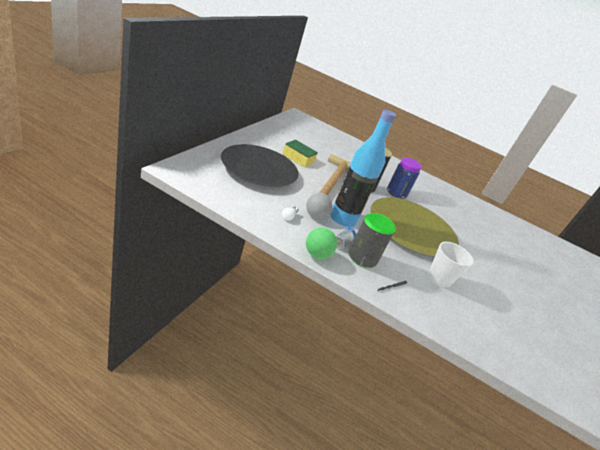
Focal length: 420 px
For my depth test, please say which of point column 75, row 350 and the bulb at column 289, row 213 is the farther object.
point column 75, row 350
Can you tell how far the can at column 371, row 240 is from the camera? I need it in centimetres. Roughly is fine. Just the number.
91
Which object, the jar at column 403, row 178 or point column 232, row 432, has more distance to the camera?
point column 232, row 432
